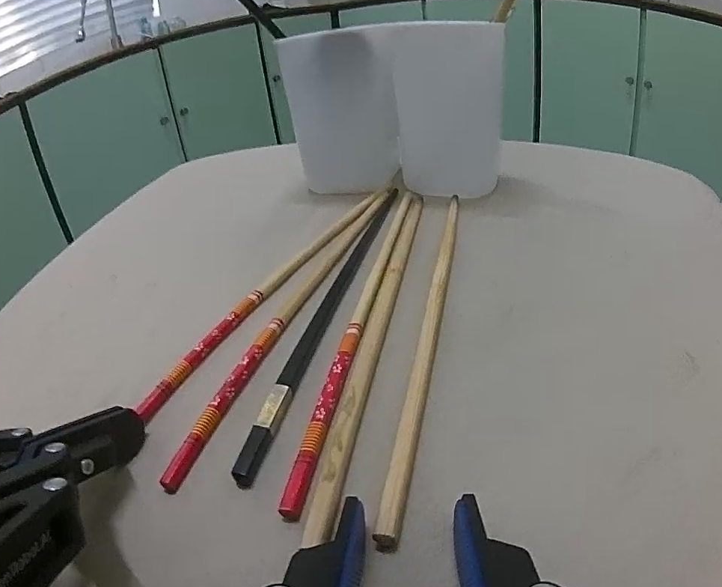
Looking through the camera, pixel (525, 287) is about 205 mm away.
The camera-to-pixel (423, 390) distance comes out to 155 mm.
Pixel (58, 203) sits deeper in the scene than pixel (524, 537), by 1134 mm.
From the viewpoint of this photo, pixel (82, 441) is 131 mm away.
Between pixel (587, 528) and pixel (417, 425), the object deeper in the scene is pixel (417, 425).
